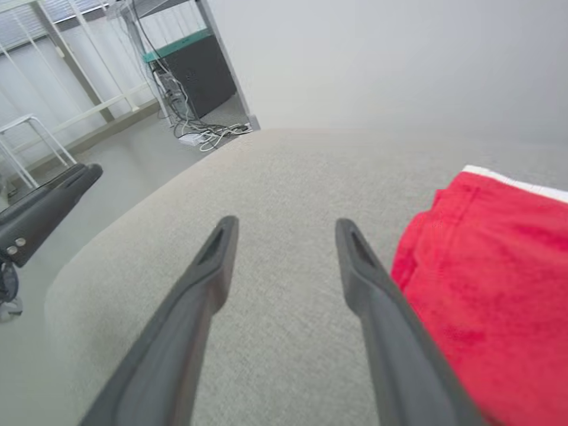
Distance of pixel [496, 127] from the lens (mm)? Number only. 570
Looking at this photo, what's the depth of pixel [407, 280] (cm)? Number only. 17.6
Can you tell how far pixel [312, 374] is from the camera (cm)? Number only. 19.9
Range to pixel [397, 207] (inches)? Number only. 11.4
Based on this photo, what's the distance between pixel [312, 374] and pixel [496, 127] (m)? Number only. 0.624
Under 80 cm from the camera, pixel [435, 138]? yes
